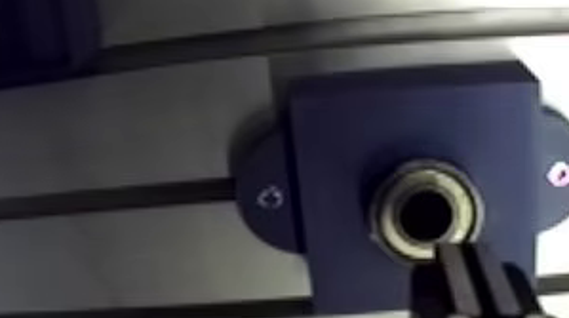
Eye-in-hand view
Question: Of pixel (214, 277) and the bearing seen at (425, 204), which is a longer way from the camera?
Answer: pixel (214, 277)

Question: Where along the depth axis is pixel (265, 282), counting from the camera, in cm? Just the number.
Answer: 26.3

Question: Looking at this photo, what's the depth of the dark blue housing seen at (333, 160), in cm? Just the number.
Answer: 21.7

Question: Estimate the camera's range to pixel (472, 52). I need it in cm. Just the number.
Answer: 22.7

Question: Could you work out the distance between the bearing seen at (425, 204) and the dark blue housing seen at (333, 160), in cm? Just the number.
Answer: 3.0

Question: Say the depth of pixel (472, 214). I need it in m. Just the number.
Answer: 0.214

